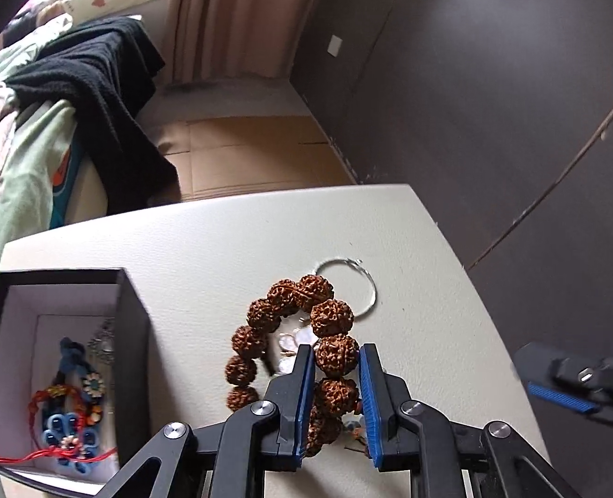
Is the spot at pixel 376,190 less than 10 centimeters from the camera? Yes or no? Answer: No
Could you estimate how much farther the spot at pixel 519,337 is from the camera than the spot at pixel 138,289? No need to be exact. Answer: 30 centimeters
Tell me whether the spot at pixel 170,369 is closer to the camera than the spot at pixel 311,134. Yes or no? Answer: Yes
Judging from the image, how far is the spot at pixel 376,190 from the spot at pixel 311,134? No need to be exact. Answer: 96 centimeters
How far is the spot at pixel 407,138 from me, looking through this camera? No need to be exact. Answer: 74 centimeters
